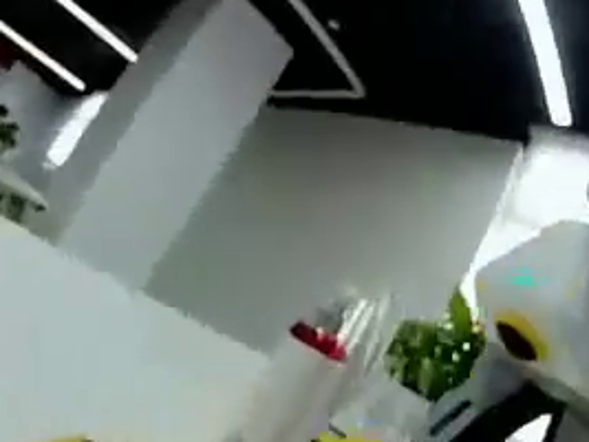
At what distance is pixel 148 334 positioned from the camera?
0.660m

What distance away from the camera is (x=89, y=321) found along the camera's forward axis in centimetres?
51.0

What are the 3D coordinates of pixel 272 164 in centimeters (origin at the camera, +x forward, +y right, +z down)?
(392.7, -18.0, -47.1)

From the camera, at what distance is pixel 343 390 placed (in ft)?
0.991

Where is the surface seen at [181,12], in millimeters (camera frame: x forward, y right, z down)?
(3121, -765, -1536)

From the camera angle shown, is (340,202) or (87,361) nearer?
(87,361)

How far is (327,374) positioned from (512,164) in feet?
9.193

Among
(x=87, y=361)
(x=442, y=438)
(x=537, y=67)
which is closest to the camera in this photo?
(x=442, y=438)

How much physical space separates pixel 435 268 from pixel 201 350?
209.6 centimetres

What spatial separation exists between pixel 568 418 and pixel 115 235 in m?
2.804

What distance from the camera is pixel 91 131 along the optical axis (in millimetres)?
2886

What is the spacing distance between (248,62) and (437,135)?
1.399 metres

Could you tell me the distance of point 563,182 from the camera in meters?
2.480

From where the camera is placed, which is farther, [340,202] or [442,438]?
[340,202]

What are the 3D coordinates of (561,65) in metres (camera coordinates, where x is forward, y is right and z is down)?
(1.960, 1.363, -0.744)

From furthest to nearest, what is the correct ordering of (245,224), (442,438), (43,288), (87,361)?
(245,224)
(43,288)
(87,361)
(442,438)

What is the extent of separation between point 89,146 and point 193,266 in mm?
1402

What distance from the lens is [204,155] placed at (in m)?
2.999

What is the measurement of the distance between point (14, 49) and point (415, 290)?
4.727 metres

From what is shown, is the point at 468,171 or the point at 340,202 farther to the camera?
the point at 340,202

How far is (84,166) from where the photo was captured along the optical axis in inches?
105.31

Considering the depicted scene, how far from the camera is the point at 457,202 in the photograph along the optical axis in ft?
9.202

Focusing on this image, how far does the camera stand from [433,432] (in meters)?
0.220
